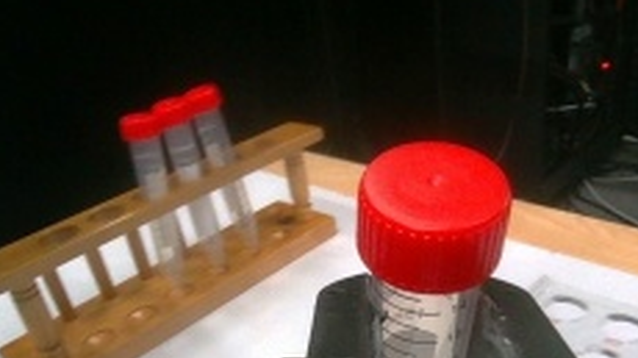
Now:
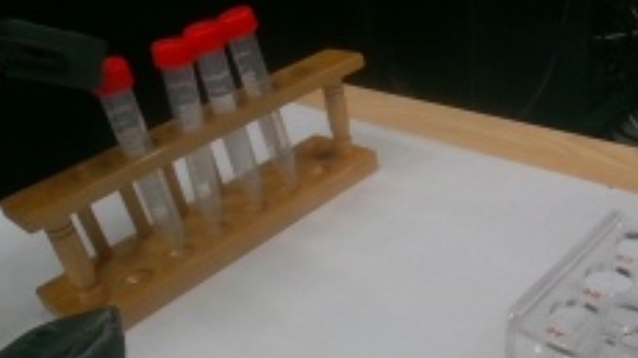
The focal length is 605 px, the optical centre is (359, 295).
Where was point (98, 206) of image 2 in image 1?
[63, 270]
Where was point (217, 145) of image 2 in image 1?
[182, 212]
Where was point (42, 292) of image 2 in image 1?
[4, 353]
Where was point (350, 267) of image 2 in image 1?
[308, 328]
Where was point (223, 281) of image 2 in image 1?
[184, 341]
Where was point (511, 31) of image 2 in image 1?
[471, 102]
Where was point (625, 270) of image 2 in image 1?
hidden
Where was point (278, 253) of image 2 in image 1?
[239, 314]
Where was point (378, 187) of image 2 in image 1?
[336, 251]
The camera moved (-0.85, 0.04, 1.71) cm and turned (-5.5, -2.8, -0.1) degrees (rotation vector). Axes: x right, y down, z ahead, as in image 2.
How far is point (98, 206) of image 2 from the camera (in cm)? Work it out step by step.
In image 1: (63, 270)
Lens distortion: small
Without the rotation = (63, 270) rotated by (5.5, 2.8, 0.1) degrees = (97, 212)
Shift in y = 212 - 206 = 6 px, too small to triangulate
Depth ≈ 47.3 cm
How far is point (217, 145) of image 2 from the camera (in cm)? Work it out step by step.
In image 1: (182, 212)
Lens distortion: small
Without the rotation = (182, 212) rotated by (5.5, 2.8, 0.1) degrees = (211, 153)
Shift in y = 153 - 145 = 8 px, too small to triangulate
Depth ≈ 53.4 cm
